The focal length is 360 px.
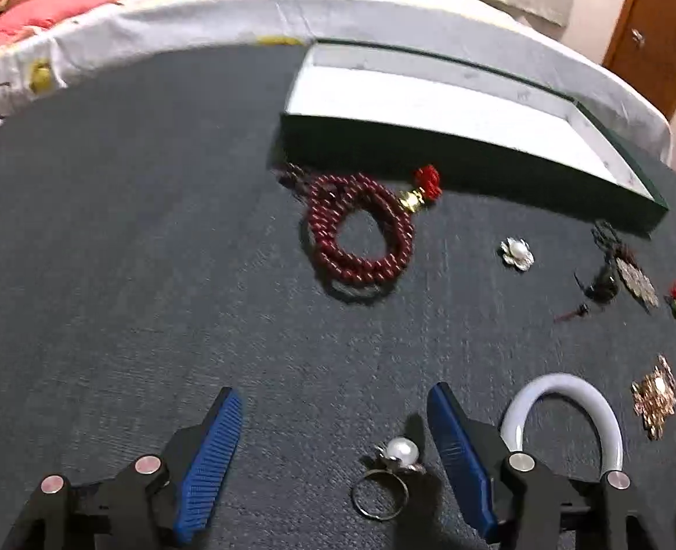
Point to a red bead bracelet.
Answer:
(360, 239)

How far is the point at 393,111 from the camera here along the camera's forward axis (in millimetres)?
279

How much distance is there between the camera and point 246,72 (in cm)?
34.4

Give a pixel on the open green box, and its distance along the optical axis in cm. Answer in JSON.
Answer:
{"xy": [447, 164], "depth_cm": 20.8}

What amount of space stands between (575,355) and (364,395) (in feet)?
0.370

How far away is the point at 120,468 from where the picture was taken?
98mm

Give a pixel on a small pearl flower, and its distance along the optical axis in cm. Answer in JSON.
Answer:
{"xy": [516, 253], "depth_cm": 18.0}

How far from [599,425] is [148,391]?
197mm

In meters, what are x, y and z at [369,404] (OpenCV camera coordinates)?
(0.012, 0.048, 0.127)

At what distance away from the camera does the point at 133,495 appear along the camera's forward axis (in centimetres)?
5.6

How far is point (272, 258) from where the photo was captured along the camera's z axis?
16.7cm

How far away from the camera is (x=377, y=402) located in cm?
12.7

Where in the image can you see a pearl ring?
(389,472)

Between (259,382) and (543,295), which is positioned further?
(543,295)

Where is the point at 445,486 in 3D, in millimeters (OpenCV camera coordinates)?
(40, 76, 108)

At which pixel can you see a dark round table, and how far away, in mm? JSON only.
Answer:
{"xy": [98, 262], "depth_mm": 156}

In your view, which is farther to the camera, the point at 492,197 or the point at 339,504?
the point at 492,197

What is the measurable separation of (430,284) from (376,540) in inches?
4.52

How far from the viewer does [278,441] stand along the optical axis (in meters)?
0.114

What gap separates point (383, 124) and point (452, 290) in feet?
0.330

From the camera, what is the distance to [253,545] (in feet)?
0.294

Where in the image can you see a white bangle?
[563,413]

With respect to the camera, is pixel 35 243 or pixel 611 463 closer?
pixel 611 463
